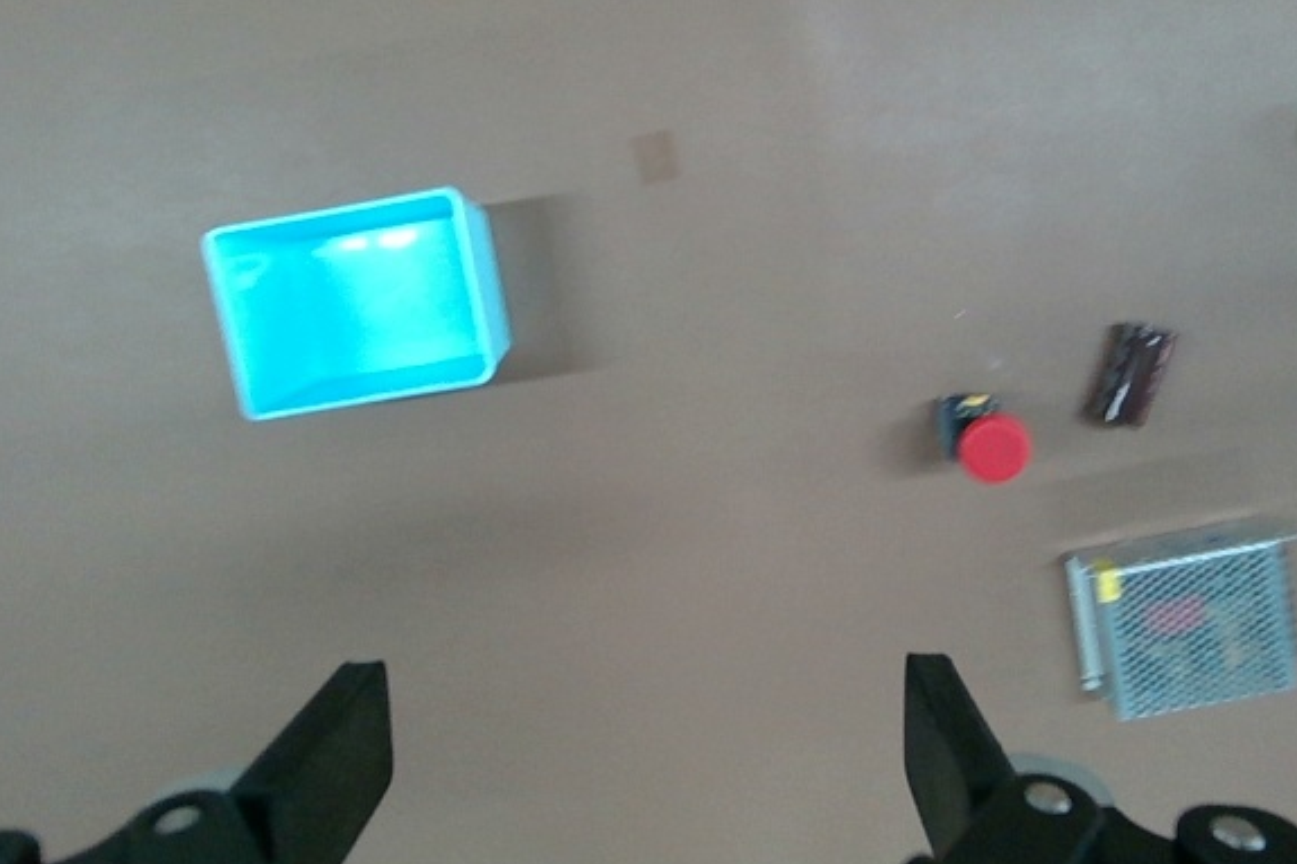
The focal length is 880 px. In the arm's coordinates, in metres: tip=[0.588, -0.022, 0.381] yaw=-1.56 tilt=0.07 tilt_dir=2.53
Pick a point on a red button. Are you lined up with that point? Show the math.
Red button: at (995, 450)
Where the gripper would land: (714, 359)
Offset right in the picture ≈ 0.154 m
Offset up in the picture ≈ -0.041 m
Picture right, in the arm's axes = (cos(yaw), sin(yaw)) = (cos(-1.56), sin(-1.56)) = (0.011, -1.000)
Picture up, in the arm's axes = (-sin(yaw), cos(yaw)) = (1.000, 0.011)
Move = offset right × picture right + offset up × picture up = 0.154 × (0.011, -1.000) + (-0.041) × (1.000, 0.011) = (-0.039, -0.154) m
Target = tip + move = (0.588, -0.022) + (-0.039, -0.154) = (0.549, -0.176) m
Distance to move = √((-0.039)² + (-0.154)²) = 0.159 m
Lined up (within 0.02 m)? 0.159 ≥ 0.02, so no
